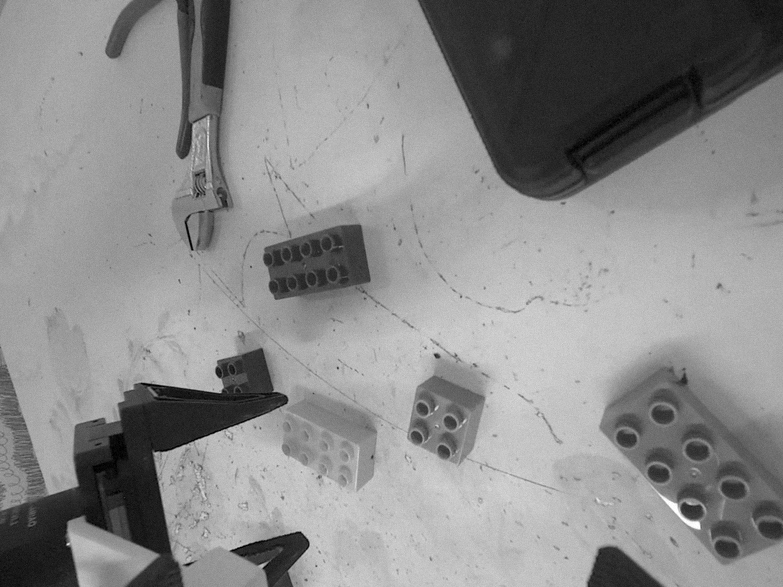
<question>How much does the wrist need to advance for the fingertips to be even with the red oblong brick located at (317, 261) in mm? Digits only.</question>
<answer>176</answer>
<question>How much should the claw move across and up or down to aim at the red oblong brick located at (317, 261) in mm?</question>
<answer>left by 39 and up by 12</answer>
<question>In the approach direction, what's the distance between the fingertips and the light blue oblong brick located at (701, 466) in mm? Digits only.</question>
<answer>61</answer>
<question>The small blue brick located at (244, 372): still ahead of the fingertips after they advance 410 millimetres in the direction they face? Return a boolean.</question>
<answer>False</answer>
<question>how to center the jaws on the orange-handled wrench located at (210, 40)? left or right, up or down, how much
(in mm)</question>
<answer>left by 110 and up by 122</answer>
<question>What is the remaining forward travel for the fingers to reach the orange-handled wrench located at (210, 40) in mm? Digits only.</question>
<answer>251</answer>
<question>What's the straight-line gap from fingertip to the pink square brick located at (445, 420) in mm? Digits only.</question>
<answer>125</answer>
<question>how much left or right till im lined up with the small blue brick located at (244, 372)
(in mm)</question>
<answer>left by 100</answer>
